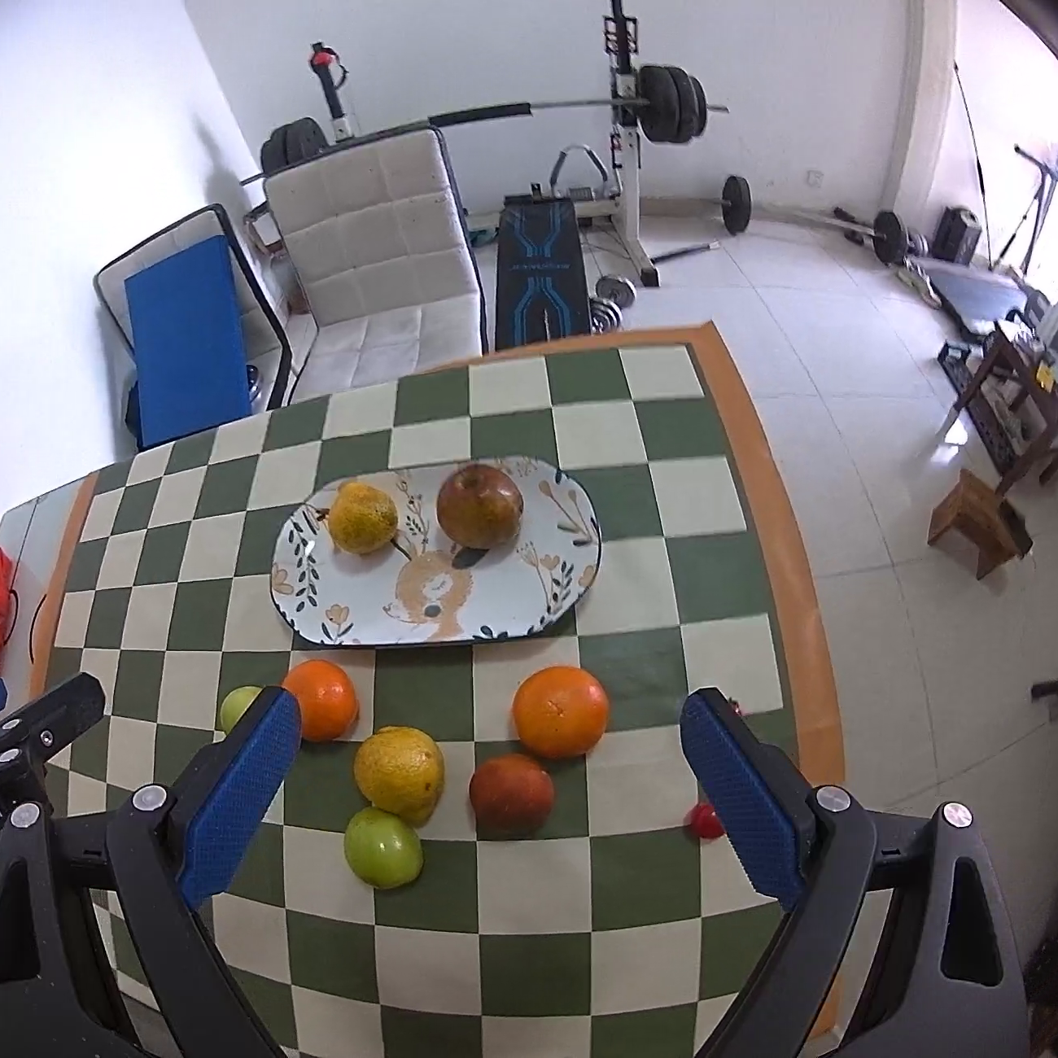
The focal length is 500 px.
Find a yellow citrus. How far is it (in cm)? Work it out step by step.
Pixel: (363, 518)
Opposite edges: (331, 504), (398, 535)
Size in the image = √((398 − 331)² + (535 − 504)²) = 74 px
Real size ≈ 5.9 cm
Distance from the camera = focal length × real size / size in the image = 500 × 5.9 / 74 = 39.9 cm
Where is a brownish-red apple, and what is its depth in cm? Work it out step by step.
Pixel: (478, 507)
Opposite edges: (436, 500), (521, 511)
Size in the image = √((521 − 436)² + (511 − 500)²) = 86 px
Real size ≈ 6.4 cm
Distance from the camera = focal length × real size / size in the image = 500 × 6.4 / 86 = 37.2 cm
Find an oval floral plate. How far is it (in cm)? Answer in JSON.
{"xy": [558, 522], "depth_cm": 39.8}
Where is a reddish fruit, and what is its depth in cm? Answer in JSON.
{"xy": [511, 794], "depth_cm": 28.3}
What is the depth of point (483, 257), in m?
1.799
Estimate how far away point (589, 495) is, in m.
0.418
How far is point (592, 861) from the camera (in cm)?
29.4
